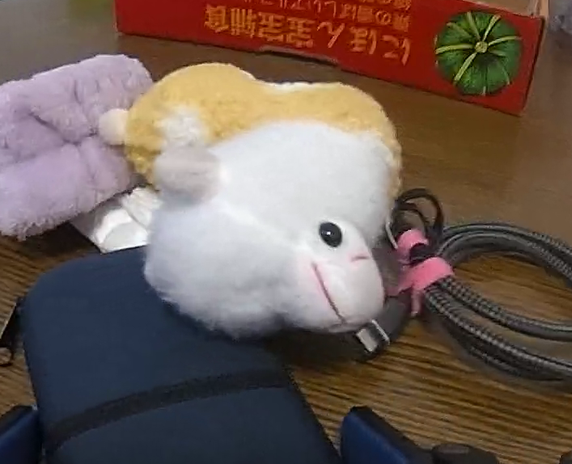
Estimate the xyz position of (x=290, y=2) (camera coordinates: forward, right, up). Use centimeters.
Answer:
(39.6, 0.7, 15.8)

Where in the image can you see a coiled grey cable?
(531, 299)

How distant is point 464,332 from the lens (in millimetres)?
186

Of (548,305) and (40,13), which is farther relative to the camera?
(40,13)

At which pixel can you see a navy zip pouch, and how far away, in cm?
(184,420), 11.9 cm

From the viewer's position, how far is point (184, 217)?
0.143 meters

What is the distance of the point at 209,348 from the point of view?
0.447ft

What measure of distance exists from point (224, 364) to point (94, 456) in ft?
0.118

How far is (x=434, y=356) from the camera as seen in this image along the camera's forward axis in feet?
0.652

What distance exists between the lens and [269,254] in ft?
0.452

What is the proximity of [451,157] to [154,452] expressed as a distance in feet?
0.828

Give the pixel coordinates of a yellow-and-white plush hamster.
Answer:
(273, 210)

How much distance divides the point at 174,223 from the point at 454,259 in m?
0.128

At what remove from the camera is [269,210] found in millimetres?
142

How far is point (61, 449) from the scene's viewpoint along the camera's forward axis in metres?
0.114

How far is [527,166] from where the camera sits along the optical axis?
32.1cm

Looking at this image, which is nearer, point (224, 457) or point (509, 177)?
point (224, 457)

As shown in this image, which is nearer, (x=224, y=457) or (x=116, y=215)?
(x=224, y=457)

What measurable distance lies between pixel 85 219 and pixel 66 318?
0.278 ft

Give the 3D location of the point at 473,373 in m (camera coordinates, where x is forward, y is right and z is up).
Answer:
(0.193, 0.065, -0.046)
